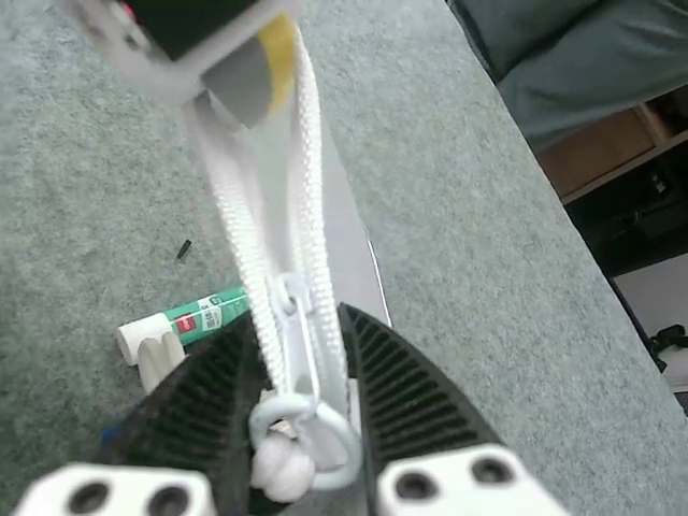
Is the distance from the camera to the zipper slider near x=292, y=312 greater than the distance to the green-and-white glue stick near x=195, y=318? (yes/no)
no
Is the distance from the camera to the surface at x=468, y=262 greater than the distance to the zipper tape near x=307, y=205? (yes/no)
yes
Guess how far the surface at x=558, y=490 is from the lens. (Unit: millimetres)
approximately 336 millimetres
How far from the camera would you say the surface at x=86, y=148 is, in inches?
approximately 11 inches
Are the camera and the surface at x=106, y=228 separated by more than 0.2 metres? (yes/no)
yes
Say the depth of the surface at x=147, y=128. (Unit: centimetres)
approximately 29 centimetres
